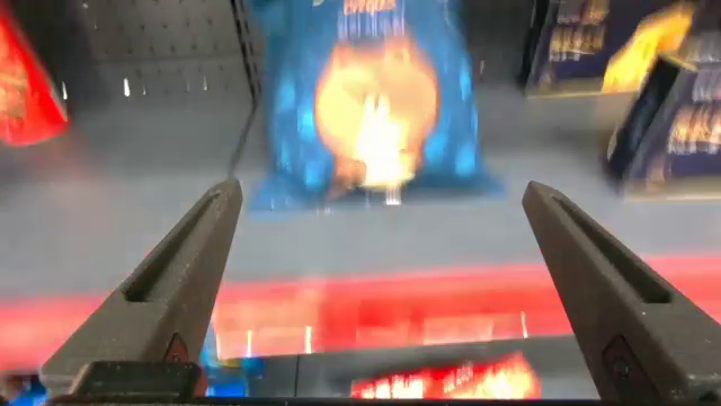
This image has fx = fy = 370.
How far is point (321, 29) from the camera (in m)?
0.239
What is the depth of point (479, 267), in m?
0.252
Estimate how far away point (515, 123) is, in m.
0.396
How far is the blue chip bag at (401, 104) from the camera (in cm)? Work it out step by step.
Actual size ≈ 15.4 cm
Opposite edges: (267, 104), (474, 104)
Apparent size = 474 − 267 = 207 px
Distance from the camera = focal length × actual size / apparent size = 370 × 15.4 / 207 = 27.5 cm
